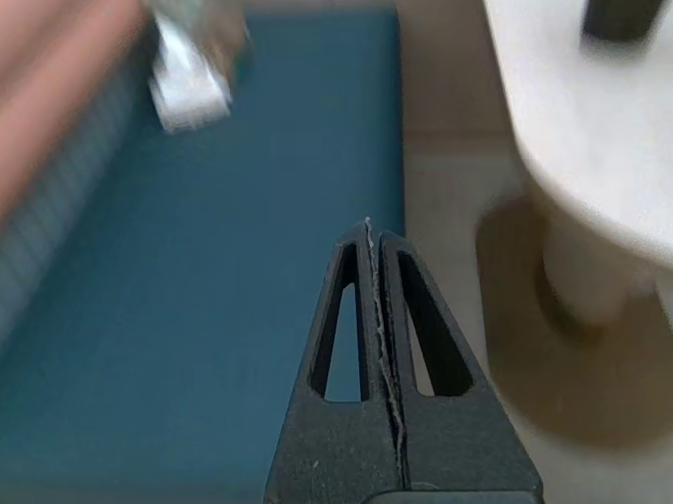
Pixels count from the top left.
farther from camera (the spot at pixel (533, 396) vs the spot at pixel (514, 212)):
spot at pixel (514, 212)
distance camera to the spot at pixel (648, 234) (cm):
34
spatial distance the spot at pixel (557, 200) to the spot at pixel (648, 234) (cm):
6
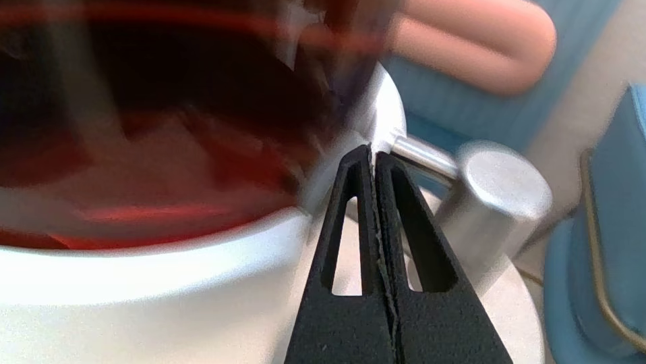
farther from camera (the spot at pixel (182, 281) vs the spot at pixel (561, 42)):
spot at pixel (561, 42)
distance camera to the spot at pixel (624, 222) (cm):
72
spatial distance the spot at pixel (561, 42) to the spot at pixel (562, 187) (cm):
42
